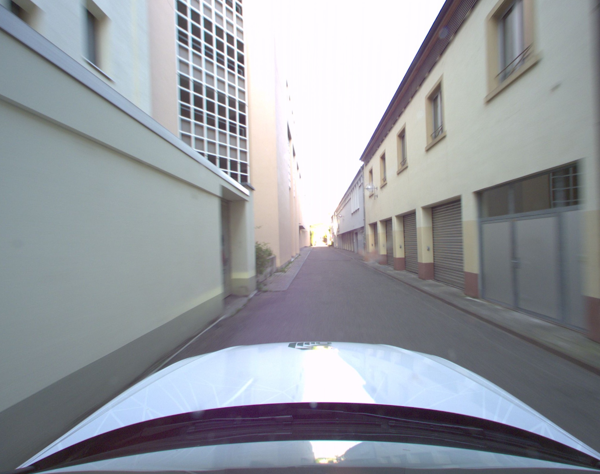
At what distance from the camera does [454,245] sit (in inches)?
345

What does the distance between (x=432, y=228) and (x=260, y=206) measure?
7885 millimetres

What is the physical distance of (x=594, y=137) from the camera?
3.77 meters

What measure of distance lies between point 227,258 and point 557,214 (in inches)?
284

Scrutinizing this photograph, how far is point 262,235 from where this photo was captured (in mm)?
13360

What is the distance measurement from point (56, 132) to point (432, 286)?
9614mm

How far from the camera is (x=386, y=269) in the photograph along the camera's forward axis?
13.9 meters

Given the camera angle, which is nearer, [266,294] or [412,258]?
[266,294]

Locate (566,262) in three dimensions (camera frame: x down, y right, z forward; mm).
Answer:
(450, 4695, 4545)

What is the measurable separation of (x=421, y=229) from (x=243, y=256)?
710 centimetres

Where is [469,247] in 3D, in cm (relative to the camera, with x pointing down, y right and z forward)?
(28, 465, 715)

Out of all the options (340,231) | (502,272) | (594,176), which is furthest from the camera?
(340,231)

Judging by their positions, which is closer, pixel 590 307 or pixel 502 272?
pixel 590 307

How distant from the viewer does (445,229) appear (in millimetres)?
9365

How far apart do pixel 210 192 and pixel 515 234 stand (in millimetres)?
6504

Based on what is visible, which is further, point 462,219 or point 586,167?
point 462,219

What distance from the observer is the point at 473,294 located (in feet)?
23.0

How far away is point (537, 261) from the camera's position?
203 inches

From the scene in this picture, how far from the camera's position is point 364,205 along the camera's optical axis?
21.7 m

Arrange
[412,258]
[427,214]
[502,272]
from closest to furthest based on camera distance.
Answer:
[502,272]
[427,214]
[412,258]

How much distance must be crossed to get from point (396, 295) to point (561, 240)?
3.70 meters

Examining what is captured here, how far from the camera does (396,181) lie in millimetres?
13347

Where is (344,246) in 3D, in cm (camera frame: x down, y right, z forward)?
(165, 778, 4615)
